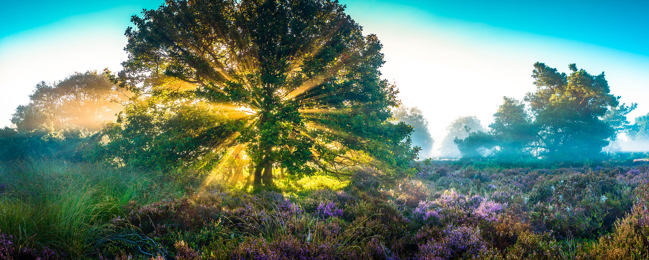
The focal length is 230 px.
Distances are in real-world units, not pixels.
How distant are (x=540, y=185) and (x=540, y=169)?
11.7m

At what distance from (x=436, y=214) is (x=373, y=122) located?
15.8 ft

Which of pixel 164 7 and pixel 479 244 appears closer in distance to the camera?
pixel 479 244

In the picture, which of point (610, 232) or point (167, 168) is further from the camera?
point (167, 168)

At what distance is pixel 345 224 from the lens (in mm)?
4605

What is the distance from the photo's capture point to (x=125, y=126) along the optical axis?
1227cm

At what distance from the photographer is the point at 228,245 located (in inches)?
128

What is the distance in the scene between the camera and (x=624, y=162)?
61.8 ft

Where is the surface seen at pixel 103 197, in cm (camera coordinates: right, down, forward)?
(-516, 157, 536)

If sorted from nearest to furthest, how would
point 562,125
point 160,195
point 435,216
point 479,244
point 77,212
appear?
point 479,244
point 77,212
point 435,216
point 160,195
point 562,125

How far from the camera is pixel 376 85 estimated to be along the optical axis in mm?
12016

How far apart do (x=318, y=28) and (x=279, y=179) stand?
7.68 metres

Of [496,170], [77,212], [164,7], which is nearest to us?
[77,212]

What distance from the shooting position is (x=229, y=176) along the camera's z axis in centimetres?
1157

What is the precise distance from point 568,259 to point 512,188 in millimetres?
7885

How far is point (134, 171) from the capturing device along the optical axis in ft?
32.3

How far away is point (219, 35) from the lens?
9922 millimetres

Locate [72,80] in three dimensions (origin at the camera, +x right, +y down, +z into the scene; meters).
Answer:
(-31.60, -6.17, 28.80)

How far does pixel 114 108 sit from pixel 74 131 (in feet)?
33.4

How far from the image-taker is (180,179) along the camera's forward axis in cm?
929

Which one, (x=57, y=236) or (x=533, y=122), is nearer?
(x=57, y=236)

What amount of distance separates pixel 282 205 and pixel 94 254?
11.1ft

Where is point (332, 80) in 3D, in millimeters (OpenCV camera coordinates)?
(378, -2310, 10719)
